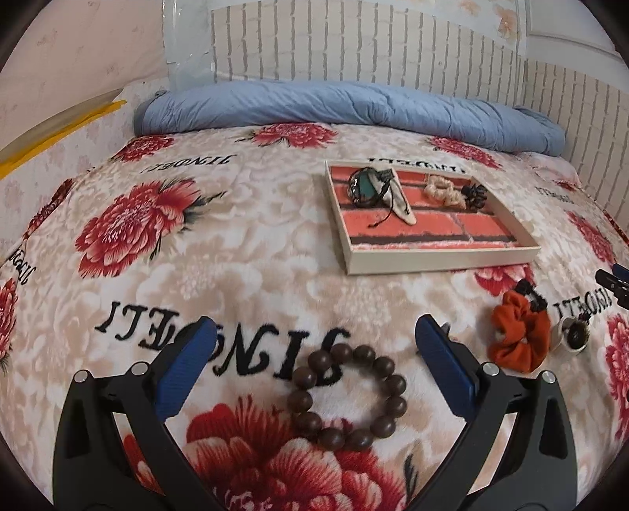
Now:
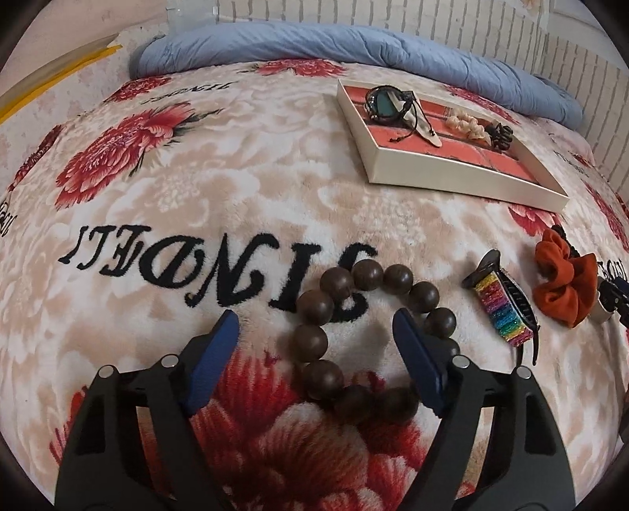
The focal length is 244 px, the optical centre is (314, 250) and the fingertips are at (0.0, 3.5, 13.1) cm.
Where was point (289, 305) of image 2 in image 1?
[287, 375]
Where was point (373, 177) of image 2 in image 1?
[350, 271]
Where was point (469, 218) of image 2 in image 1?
[432, 294]
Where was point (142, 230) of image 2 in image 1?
[172, 315]
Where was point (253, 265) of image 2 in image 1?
[261, 347]
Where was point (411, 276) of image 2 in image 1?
[373, 353]
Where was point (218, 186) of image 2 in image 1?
[229, 281]
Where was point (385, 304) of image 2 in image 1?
[355, 372]
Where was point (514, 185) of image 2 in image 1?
[478, 256]
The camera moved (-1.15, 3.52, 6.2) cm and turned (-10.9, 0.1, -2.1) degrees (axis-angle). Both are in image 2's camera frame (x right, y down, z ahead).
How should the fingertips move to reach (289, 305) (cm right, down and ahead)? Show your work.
In image 1: (287, 375)
Lens distortion: too large to triangulate
Depth ≈ 13.0 cm
Right of the camera = (x - centre x) * depth / focal length = (289 - 314) * 13.0 / 244 = -1.3 cm
Down from the camera = (y - centre y) * depth / focal length = (305 - 250) * 13.0 / 244 = 2.9 cm
Offset = (right, down, depth) - fingertips = (-1.3, 2.9, 13.0) - (0.0, 3.5, 13.1) = (-1.3, -0.6, -0.1) cm
Between the fingers? yes
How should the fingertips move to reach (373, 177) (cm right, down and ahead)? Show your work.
In image 1: (350, 271)
Lens distortion: too large to triangulate
Depth ≈ 19.2 cm
Right of the camera ≈ 4.9 cm
Down from the camera ≈ -6.1 cm
Offset = (right, down, depth) - fingertips = (4.9, -6.1, 19.2) - (0.0, 3.5, 13.1) = (4.9, -9.6, 6.1) cm
Between the fingers? no
